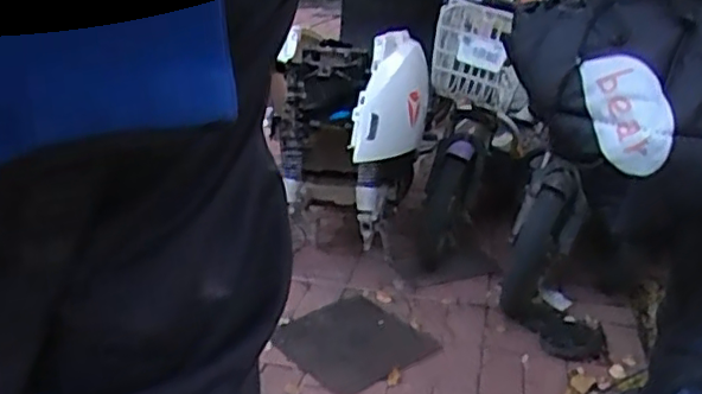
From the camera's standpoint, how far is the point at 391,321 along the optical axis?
5.989 ft

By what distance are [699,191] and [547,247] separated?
1135mm

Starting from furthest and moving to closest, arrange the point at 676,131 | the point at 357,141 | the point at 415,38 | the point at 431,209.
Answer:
the point at 431,209 → the point at 415,38 → the point at 357,141 → the point at 676,131

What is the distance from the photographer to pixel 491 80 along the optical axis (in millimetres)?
1692

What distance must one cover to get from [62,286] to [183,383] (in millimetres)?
67

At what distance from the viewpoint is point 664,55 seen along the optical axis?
61.8cm

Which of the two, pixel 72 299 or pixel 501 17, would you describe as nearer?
pixel 72 299

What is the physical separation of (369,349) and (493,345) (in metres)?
0.301

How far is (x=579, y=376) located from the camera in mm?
1606

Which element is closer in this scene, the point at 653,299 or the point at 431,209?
the point at 653,299

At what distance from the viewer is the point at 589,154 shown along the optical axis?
2.179ft

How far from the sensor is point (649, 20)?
62.3cm

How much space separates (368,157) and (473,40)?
41.4cm

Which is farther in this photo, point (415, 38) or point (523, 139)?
point (523, 139)

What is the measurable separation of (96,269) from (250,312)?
0.078m

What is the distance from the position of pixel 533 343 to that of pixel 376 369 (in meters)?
0.376

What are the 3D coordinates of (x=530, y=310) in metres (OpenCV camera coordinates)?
(0.457, 0.288, 1.835)

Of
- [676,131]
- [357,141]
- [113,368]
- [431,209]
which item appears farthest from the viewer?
[431,209]

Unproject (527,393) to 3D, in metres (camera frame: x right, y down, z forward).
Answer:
(0.382, 0.426, 1.567)

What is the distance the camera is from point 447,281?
1.972 m

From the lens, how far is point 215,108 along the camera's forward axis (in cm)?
21.9

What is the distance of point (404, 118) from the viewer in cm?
161.7

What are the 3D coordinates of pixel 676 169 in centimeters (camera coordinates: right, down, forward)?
(28.8, -2.5, 63.9)
